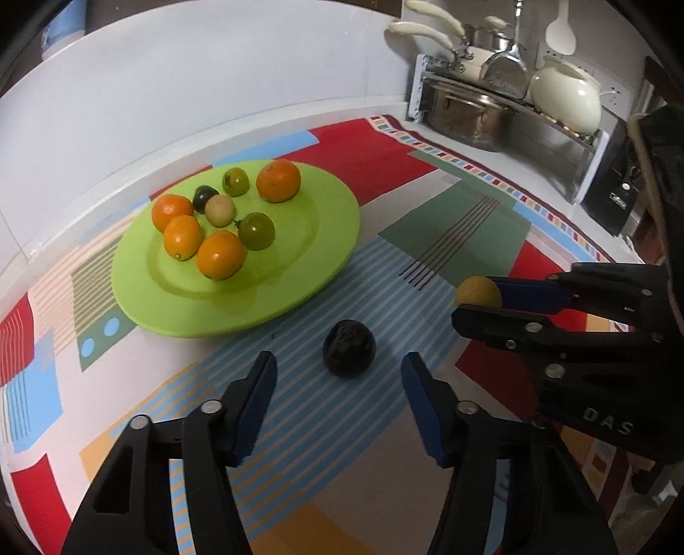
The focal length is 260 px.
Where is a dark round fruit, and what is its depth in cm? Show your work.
Position in the image: (350, 342)
Endpoints: (336, 375), (362, 323)
Span in the image = sqrt((362 - 336)^2 + (375 - 323)^2) = 58 px
Physical span: about 3.0 cm
Distance from the camera = focal length * physical span / span in the image = 260 * 3.0 / 58 = 13.4 cm
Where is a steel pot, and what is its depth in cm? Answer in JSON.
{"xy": [471, 118], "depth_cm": 37.3}
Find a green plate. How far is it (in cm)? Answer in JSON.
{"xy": [162, 293], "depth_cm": 15.5}
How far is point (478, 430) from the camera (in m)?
0.060
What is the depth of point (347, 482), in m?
0.103
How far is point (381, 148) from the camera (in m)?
0.343
